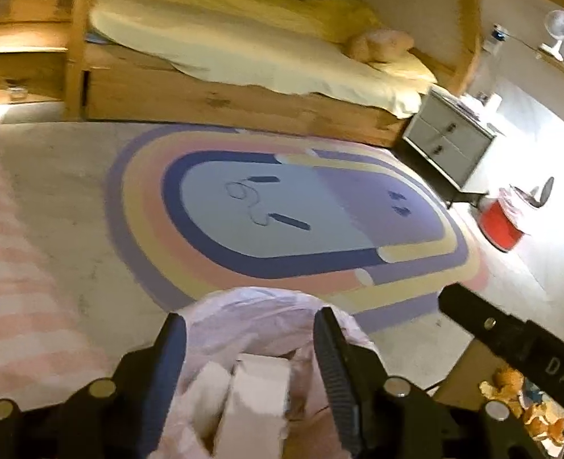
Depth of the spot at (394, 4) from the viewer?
Somewhere near 81.7 inches.
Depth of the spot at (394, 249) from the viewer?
Somewhere near 44.4 inches.
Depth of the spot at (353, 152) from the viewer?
Somewhere near 61.7 inches.
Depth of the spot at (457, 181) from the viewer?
Somewhere near 58.5 inches.
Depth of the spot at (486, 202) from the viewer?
Somewhere near 65.0 inches.
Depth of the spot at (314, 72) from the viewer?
Somewhere near 51.4 inches.
